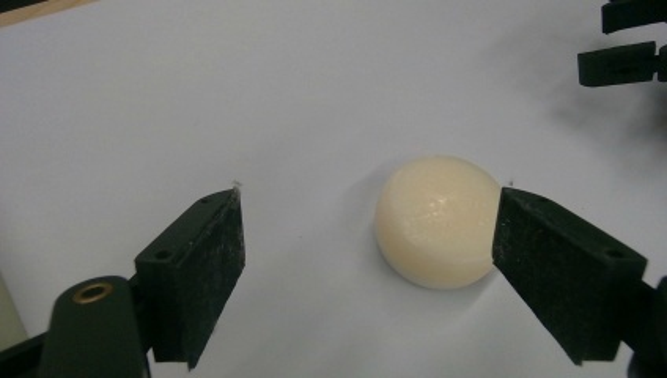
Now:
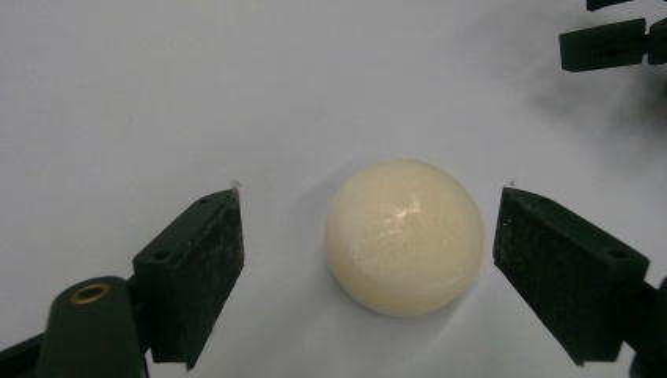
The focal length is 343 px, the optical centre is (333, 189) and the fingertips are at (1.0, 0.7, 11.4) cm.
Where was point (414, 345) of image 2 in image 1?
[450, 315]
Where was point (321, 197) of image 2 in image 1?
[369, 188]
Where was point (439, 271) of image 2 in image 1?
[476, 247]
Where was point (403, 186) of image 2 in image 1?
[444, 178]
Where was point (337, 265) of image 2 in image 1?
[387, 239]
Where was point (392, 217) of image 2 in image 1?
[436, 202]
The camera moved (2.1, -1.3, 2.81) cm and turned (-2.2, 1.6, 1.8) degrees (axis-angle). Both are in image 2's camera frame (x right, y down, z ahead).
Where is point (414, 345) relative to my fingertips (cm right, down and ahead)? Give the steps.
Match in image 1: (450, 315)
Lens distortion: small
Corrected for the turn = (450, 315) rotated by (2.2, -1.6, -1.8) degrees = (442, 296)
Parallax in y = 296 − 345 = -49 px
Pixels from centre = 296 − 189 = 107 px
Depth = (focal length × move down − pixels from centre × move ahead) ÷ parallax = (343 × (-1.3) − 107 × 2.81) ÷ (-49) = (-445.9 − 300.67) ÷ (-49) = -746.57 ÷ (-49) = 15.2 cm
Right of the camera = (x − centre x) × depth ÷ focal length = (414 − 333) × 15.2 ÷ 343 = 3.6 cm
Down from the camera = (y − centre y) × depth ÷ focal length = (345 − 189) × 15.2 ÷ 343 = 6.9 cm
Offset = (right, down, depth) − fingertips = (3.6, 6.9, 15.2) − (1.0, 0.7, 11.4) = (2.6, 6.2, 3.8) cm
Is that point where the fingertips would close? no
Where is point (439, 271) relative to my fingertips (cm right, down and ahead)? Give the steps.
Match in image 1: (476, 247)
Lens distortion: small
Corrected for the turn = (476, 247) rotated by (2.2, -1.6, -1.8) degrees = (466, 229)
Parallax in y = 229 − 271 = -42 px
Pixels from centre = 229 − 189 = 40 px
Depth = (focal length × move down − pixels from centre × move ahead) ÷ parallax = (343 × (-1.3) − 40 × 2.81) ÷ (-42) = (-445.9 − 112.4) ÷ (-42) = -558.3 ÷ (-42) = 13.3 cm
Right of the camera = (x − centre x) × depth ÷ focal length = (439 − 333) × 13.3 ÷ 343 = 4.1 cm
Down from the camera = (y − centre y) × depth ÷ focal length = (271 − 189) × 13.3 ÷ 343 = 3.2 cm
Offset = (right, down, depth) − fingertips = (4.1, 3.2, 13.3) − (1.0, 0.7, 11.4) = (3.1, 2.5, 1.9) cm
Is that point where the fingertips would close? no
